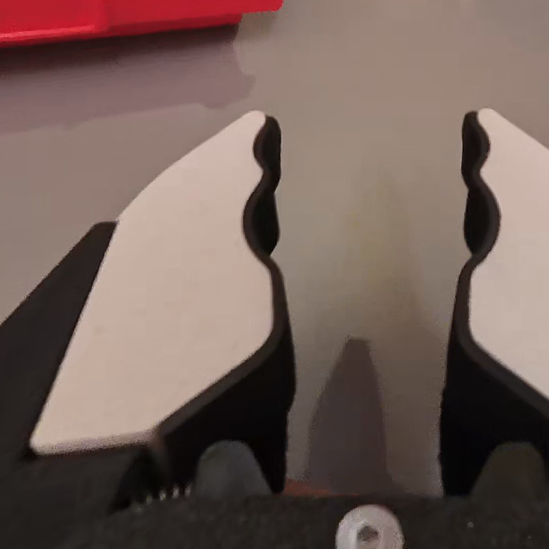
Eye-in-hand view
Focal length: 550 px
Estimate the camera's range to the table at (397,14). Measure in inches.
9.7 inches

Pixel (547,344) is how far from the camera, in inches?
2.7 inches

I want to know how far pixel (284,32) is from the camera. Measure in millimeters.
230 millimeters

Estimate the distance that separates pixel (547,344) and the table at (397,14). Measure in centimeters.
22.4 centimeters

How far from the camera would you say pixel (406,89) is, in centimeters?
22.9 centimeters

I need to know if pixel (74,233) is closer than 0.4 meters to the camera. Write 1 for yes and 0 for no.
1

